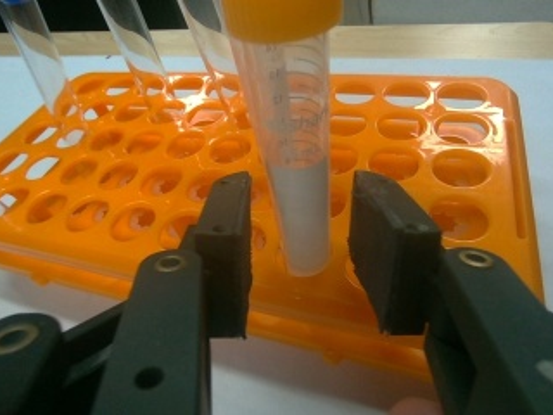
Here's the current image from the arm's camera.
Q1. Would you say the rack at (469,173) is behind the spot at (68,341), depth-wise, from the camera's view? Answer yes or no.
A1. yes

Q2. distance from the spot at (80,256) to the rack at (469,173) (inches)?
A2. about 5.7in

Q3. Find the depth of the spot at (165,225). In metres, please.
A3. about 0.138m

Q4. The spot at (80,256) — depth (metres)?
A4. about 0.140m

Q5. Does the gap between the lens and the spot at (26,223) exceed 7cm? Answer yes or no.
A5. yes

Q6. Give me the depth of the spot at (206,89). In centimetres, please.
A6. about 19.9cm

